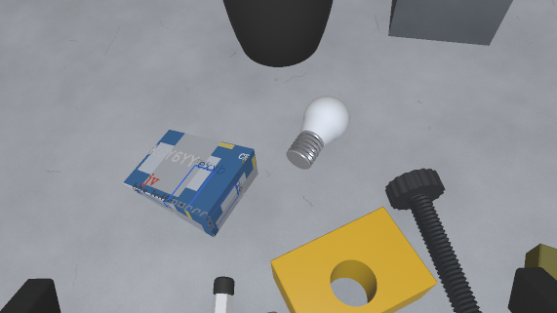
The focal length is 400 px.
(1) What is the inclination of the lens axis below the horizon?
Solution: 58 deg
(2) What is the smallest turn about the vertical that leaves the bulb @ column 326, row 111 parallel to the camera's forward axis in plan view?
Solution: 35 deg
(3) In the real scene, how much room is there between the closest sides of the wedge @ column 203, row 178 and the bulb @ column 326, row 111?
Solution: 1.8 centimeters
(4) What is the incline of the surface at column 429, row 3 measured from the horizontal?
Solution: 90 deg
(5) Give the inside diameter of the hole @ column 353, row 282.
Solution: 2.1 centimeters
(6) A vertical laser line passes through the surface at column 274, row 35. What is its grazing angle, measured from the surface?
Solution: 7 deg
